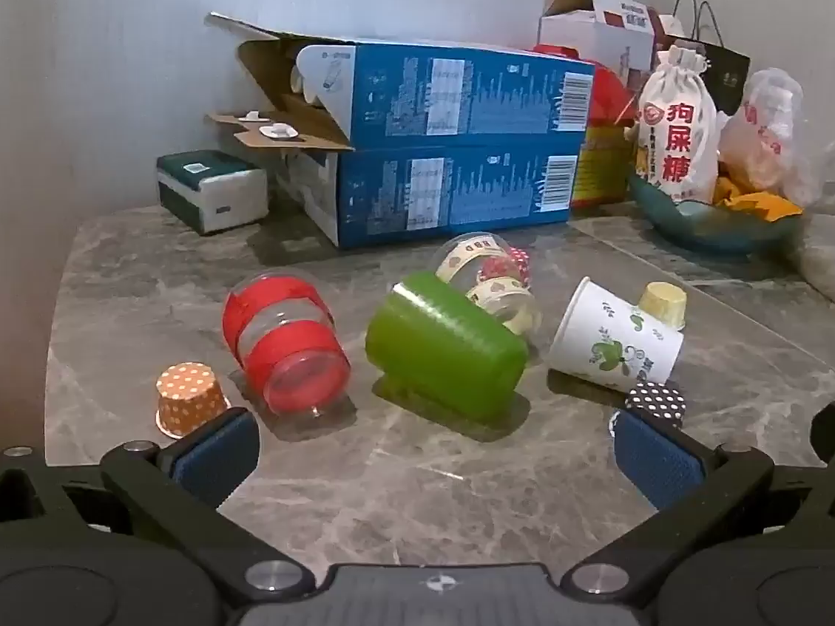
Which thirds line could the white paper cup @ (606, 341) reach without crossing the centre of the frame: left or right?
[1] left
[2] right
2

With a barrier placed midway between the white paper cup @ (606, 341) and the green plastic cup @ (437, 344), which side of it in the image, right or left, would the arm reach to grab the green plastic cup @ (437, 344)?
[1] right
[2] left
2

